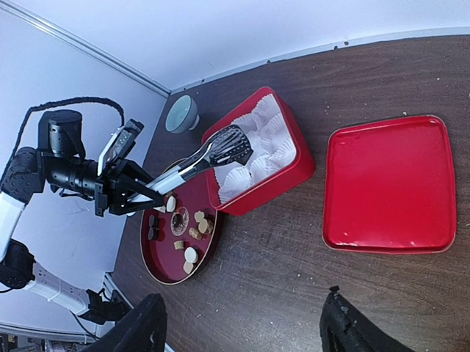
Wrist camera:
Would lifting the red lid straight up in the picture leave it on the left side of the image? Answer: No
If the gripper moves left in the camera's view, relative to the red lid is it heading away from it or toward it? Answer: Away from it
